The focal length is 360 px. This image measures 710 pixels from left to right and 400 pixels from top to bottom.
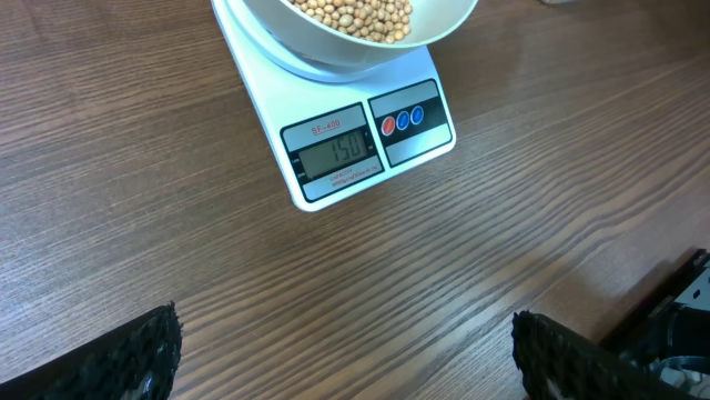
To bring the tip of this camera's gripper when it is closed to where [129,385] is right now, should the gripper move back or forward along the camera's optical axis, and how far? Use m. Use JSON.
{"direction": "back", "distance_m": 0.019}

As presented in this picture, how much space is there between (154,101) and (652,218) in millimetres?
533

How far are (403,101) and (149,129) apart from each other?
7.17 inches

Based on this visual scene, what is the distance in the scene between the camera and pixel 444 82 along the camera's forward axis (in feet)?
1.074

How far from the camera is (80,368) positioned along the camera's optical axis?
2.46 inches

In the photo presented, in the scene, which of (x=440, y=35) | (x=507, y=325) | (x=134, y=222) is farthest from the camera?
(x=507, y=325)

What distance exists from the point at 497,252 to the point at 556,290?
0.084 metres

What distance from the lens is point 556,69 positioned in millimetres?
387

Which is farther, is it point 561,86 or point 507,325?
point 561,86

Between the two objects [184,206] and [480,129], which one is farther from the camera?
[480,129]

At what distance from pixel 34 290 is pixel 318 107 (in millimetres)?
203

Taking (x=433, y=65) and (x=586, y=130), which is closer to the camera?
(x=433, y=65)

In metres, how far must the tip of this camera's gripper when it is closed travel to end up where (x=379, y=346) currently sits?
0.202

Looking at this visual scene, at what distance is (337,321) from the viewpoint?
0.882ft

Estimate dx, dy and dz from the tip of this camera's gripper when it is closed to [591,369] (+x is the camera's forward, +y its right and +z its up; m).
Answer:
(-0.026, 0.047, 0.001)

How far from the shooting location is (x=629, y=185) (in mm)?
417

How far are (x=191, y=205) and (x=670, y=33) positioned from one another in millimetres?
627

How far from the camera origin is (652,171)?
436 millimetres

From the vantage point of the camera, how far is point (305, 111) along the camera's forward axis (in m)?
0.250

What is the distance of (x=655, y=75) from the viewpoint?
45.7 cm

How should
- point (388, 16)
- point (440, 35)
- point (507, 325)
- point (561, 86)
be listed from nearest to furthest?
point (440, 35) → point (388, 16) → point (507, 325) → point (561, 86)

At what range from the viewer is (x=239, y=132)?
0.254 meters

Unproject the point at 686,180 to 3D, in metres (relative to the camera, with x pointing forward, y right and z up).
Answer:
(0.461, 0.428, 0.026)

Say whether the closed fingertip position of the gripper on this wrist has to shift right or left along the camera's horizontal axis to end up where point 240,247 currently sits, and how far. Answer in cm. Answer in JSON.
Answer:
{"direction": "left", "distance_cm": 7.9}

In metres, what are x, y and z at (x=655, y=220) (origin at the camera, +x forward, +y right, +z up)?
(0.429, 0.361, -0.023)

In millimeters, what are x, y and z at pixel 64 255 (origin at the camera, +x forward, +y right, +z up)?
(210, -172, -32)

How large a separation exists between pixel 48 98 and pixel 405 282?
0.890ft
